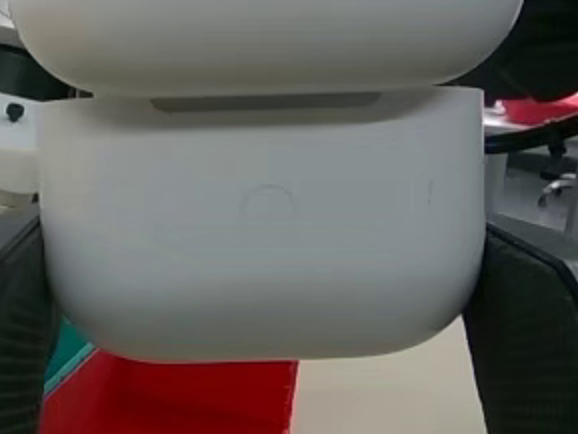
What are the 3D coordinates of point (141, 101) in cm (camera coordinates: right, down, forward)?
(-1.6, -1.3, 8.5)

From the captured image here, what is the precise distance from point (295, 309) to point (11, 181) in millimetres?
144

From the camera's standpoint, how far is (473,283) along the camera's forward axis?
3.67 inches

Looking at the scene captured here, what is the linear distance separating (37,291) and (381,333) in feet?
0.13

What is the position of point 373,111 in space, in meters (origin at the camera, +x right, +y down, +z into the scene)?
(0.009, -0.011, 0.086)

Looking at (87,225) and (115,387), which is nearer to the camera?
(87,225)

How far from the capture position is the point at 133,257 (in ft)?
0.28

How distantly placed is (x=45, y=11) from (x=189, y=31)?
1.5 cm

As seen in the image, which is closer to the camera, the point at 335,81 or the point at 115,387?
the point at 335,81

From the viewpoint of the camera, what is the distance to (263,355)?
0.09 m

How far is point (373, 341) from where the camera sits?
0.09 metres

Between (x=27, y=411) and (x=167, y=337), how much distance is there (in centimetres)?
1.7

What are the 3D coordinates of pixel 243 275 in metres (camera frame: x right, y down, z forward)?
(-0.005, 0.006, 0.086)

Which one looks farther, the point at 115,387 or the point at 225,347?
the point at 115,387

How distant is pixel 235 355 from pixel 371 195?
0.081 feet

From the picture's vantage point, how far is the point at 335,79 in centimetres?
8.0

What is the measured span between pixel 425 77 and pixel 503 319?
0.03m

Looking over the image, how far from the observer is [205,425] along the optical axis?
31.9cm

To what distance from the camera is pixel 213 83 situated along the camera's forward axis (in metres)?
0.08

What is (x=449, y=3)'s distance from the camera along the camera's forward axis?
0.249ft

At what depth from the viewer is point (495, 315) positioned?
9.2 centimetres
